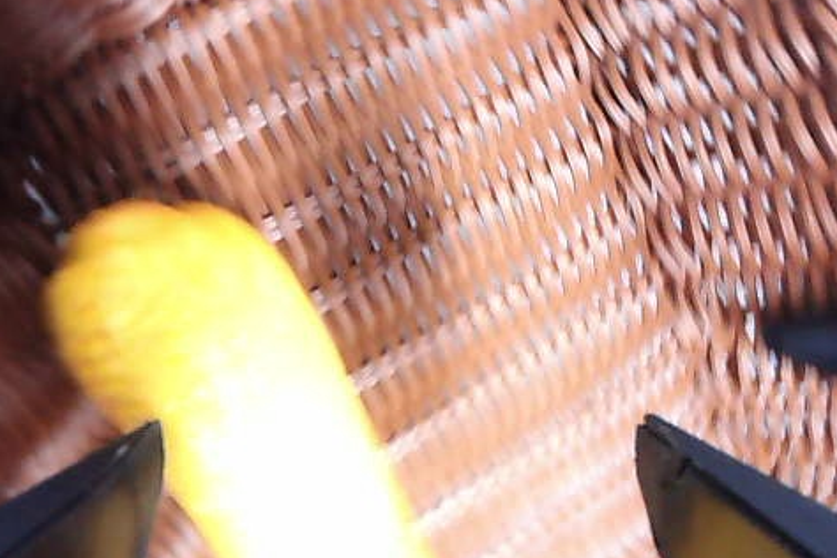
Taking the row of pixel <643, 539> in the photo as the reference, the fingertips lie above it.
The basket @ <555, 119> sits 10.9 centimetres from the gripper's fingertips.
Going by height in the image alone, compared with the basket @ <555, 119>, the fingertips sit lower.
